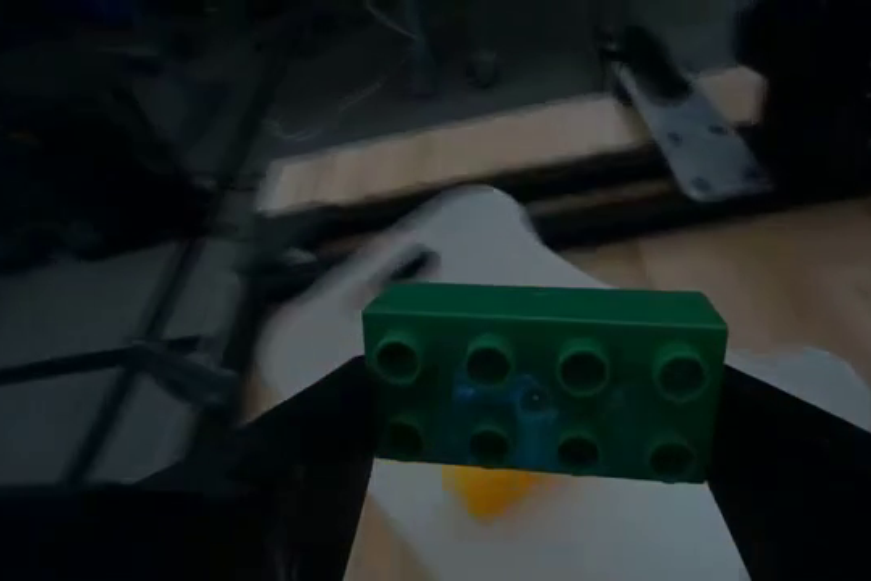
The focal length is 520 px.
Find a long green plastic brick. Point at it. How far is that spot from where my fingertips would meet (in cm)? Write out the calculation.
Where the fingertips would meet: pixel (545, 387), depth ≈ 11.0 cm
Long green plastic brick: pixel (549, 380), depth ≈ 8.7 cm
Ahead = object depth − fingertip depth = 8.7 − 11.0 = -2.3 cm
Right of the fingertips ≈ -0.1 cm
Down from the fingertips ≈ -0.5 cm
Distance = √(ahead² + right² + down²) = √((-2.3)² + (-0.1)² + (-0.5)²) = 2.4 cm
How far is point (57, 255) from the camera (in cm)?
209.0
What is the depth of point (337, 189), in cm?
42.6
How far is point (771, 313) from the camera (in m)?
0.271
